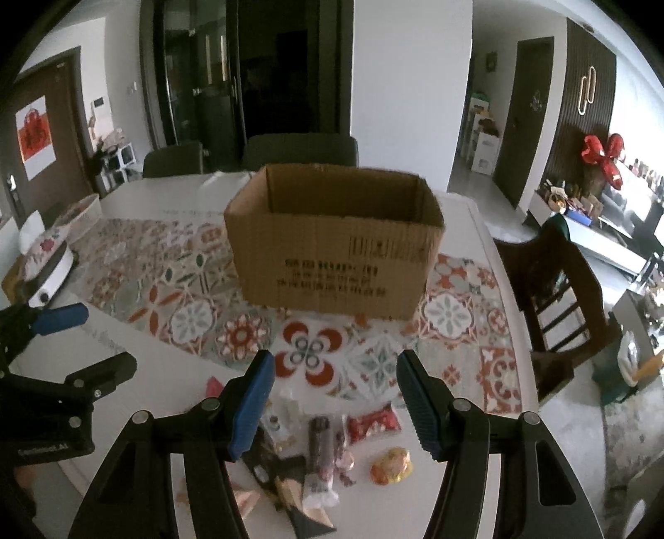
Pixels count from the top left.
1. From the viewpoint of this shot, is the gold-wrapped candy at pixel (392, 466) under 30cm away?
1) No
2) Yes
2) Yes
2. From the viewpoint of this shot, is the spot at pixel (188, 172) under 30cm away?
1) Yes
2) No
2) No
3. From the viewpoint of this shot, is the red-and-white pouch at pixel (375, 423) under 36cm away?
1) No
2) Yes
2) Yes
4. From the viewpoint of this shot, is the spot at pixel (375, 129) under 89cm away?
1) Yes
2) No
2) No
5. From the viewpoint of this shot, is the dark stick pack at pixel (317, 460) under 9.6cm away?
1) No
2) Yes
1) No
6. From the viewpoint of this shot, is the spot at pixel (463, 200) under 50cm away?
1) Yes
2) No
2) No
